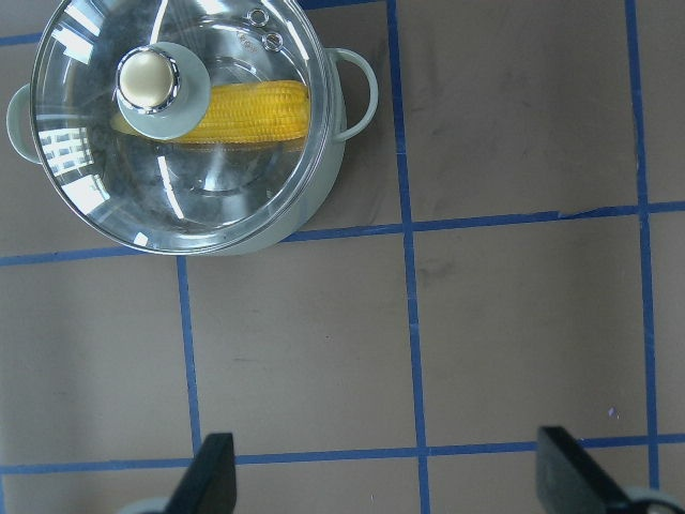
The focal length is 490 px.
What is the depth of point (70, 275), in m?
0.542
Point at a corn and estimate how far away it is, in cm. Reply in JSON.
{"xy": [263, 110], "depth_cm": 42.4}
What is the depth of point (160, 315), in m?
0.538
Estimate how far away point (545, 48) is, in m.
0.494
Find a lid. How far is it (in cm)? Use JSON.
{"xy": [96, 181], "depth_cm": 41.8}
